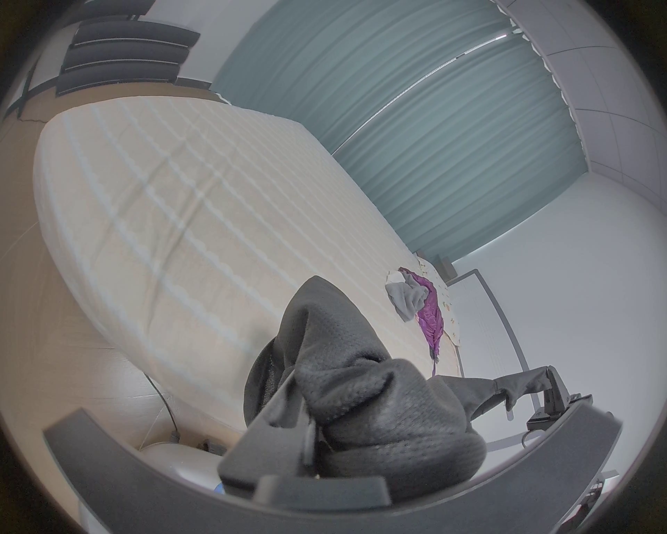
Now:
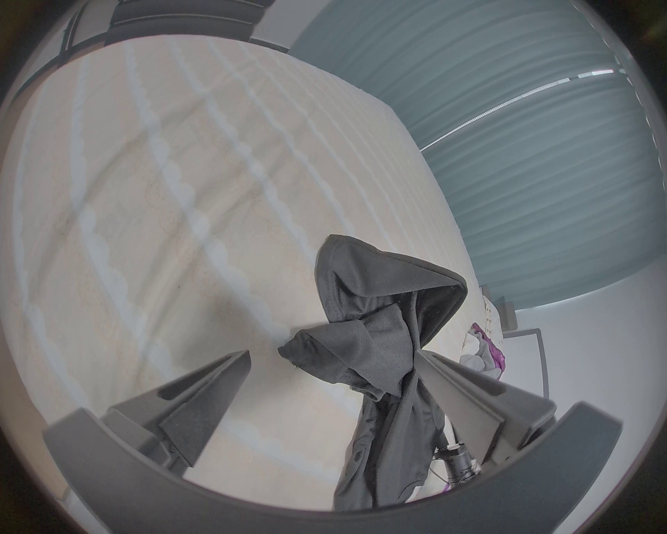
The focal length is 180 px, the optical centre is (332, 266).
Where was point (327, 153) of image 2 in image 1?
[250, 164]
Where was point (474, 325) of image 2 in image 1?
[401, 268]
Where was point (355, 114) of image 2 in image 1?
[267, 137]
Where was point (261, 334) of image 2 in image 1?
[230, 231]
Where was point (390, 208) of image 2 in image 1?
[295, 189]
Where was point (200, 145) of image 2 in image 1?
[191, 165]
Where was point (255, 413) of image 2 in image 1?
[231, 261]
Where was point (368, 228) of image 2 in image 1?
[279, 198]
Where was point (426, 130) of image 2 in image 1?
[334, 135]
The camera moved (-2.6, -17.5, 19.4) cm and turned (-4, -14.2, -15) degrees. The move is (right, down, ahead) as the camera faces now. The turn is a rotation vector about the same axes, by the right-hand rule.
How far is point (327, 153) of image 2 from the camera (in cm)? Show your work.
Match in image 1: (250, 164)
Lens distortion: too large to triangulate
Depth ~ 24.8 cm
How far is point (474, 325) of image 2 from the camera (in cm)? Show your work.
Match in image 1: (401, 268)
Lens distortion: too large to triangulate
Depth ~ 61.6 cm
